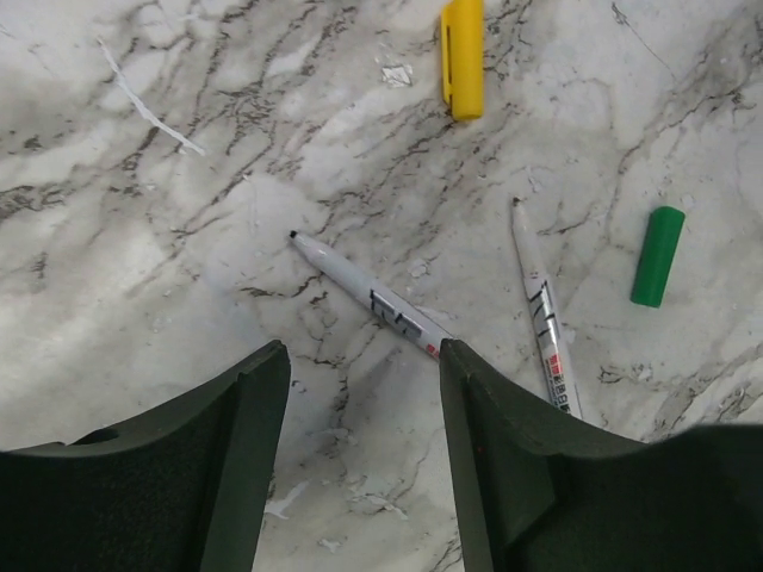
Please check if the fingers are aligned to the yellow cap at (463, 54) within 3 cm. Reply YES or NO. NO
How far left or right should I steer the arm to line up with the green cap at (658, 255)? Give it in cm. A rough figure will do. It comes to 12 cm to the right.
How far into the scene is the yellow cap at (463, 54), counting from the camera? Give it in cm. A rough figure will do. Estimated at 16 cm.
